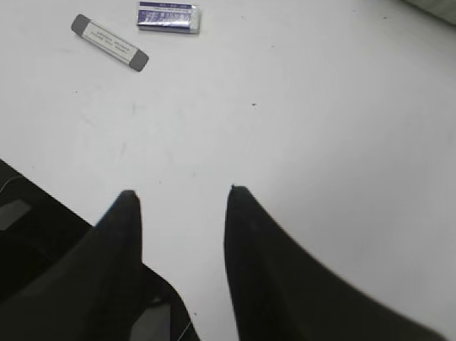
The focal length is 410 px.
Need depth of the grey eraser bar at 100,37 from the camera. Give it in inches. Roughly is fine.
13 inches
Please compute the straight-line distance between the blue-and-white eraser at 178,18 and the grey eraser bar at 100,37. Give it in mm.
63 millimeters
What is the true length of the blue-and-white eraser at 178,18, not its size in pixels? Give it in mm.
48 millimeters
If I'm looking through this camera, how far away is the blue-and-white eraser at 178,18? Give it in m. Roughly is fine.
0.32 meters
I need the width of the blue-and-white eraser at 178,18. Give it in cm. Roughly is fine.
2 centimeters
